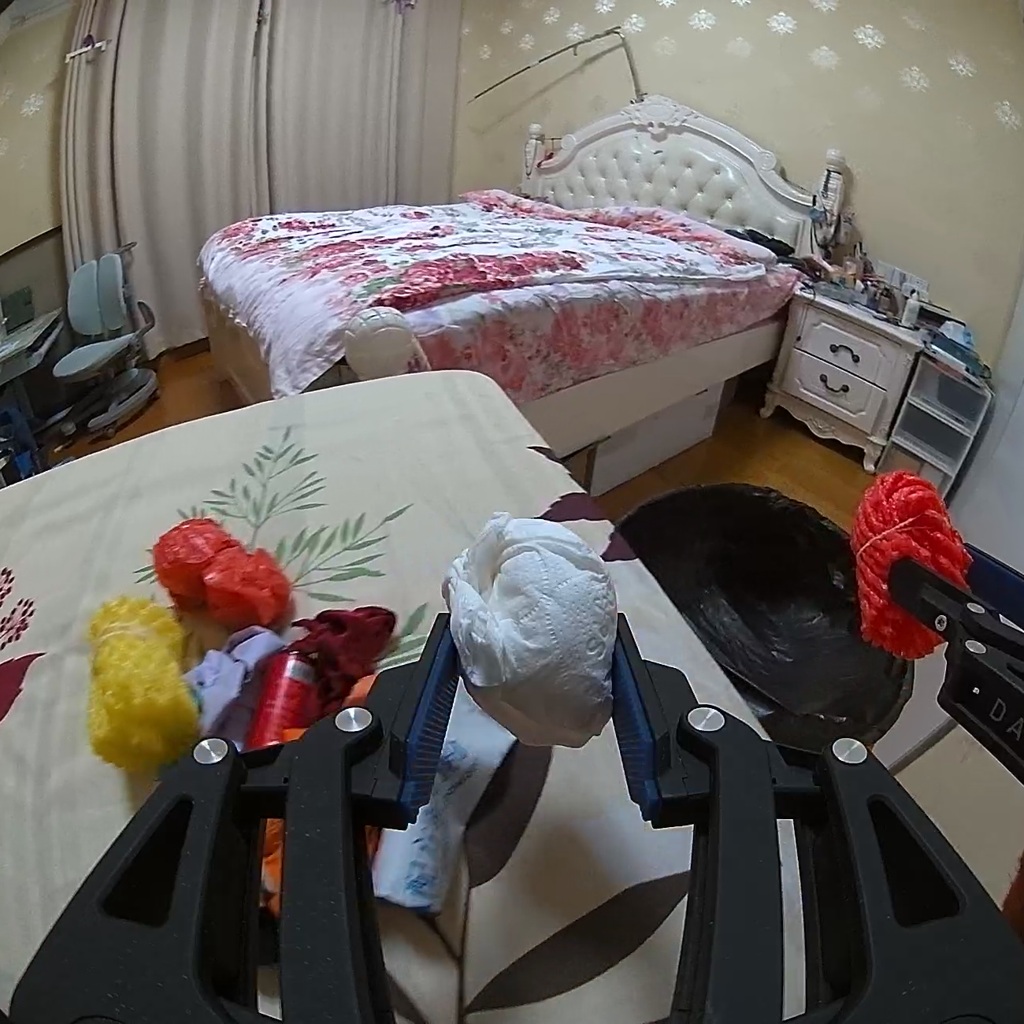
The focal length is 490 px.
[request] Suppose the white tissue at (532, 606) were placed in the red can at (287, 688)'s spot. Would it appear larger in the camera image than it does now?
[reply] no
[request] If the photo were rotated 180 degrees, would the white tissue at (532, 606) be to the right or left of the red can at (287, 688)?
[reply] left
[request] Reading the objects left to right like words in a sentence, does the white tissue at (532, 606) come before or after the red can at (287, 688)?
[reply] after
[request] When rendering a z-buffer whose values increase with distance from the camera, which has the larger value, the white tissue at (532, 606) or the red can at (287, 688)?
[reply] the red can
